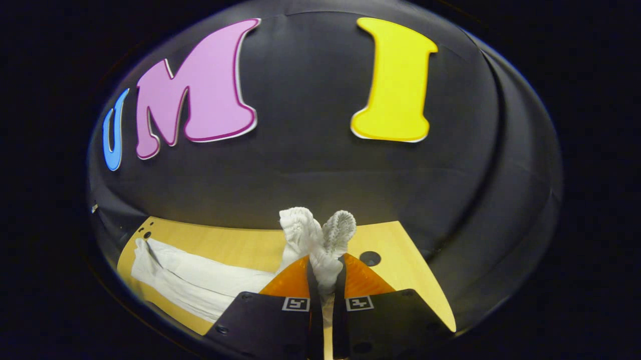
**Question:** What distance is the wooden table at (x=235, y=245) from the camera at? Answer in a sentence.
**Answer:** That's 36.2 centimetres.

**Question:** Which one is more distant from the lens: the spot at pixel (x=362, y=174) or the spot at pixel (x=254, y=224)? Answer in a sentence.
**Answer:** The spot at pixel (x=254, y=224) lies farther out.

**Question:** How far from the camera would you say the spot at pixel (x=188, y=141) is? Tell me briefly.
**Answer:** 24.4 centimetres or so.

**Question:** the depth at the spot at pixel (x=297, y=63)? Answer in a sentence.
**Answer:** It's roughly 19.1 centimetres from the lens.

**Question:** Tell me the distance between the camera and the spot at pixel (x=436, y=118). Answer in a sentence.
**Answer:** That's 26.9 centimetres.

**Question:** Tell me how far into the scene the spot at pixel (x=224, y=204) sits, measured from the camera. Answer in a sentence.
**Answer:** It's 36.7 centimetres away.

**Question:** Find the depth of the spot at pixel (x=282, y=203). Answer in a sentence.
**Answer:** The depth is 38.2 centimetres.

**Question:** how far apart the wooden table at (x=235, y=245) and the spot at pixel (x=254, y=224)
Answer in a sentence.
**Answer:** I get 9.1 centimetres.

